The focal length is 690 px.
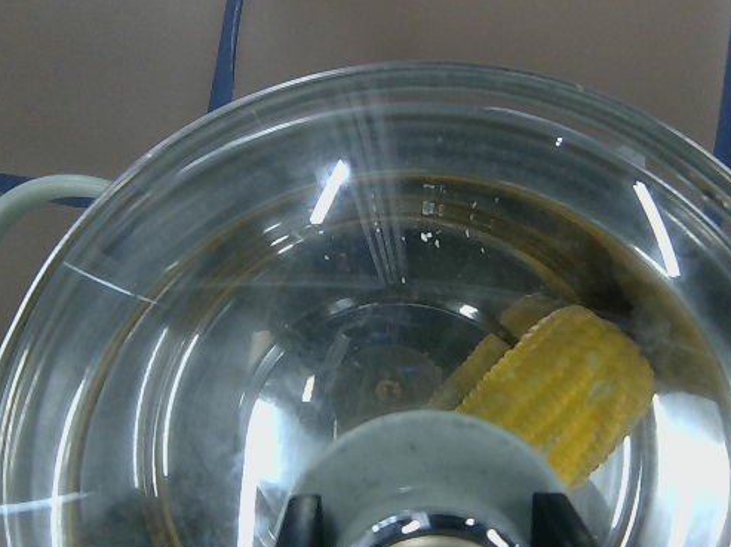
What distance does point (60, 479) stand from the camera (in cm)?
19.8

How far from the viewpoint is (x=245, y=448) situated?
280 millimetres

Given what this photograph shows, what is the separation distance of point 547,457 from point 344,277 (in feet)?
0.332

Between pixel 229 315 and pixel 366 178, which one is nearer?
pixel 366 178

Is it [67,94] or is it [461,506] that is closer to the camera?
[461,506]

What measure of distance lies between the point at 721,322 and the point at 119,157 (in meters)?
0.261

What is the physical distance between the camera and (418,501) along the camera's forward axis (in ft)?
0.459

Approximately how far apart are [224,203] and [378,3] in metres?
0.178

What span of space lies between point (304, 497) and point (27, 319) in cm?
9.2

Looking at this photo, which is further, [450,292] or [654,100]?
[654,100]

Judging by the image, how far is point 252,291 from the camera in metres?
0.252

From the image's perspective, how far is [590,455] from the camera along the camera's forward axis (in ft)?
0.773

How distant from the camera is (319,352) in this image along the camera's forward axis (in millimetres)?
288

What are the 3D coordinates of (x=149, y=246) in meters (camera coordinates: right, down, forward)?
(-0.060, -0.007, 0.191)

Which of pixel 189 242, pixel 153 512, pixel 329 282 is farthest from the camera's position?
pixel 329 282

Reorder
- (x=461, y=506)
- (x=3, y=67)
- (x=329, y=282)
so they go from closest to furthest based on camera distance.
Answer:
(x=461, y=506) → (x=329, y=282) → (x=3, y=67)

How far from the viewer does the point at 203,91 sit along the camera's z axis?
12.82 inches

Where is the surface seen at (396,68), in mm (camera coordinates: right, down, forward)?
(9, -56, 189)

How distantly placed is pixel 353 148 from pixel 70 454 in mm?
120

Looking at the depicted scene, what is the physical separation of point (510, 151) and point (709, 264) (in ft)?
0.217

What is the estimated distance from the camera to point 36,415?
19.0 centimetres

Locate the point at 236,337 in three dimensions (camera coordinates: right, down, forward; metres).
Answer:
(-0.049, 0.024, 0.260)

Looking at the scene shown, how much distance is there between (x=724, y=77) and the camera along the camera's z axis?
329 millimetres
